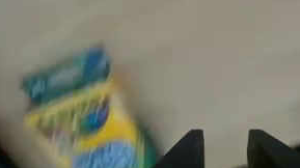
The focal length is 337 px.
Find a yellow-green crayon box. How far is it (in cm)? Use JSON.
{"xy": [80, 132], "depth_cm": 25.3}
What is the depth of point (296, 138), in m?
0.308
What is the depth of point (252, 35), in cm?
25.9
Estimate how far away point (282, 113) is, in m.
0.294
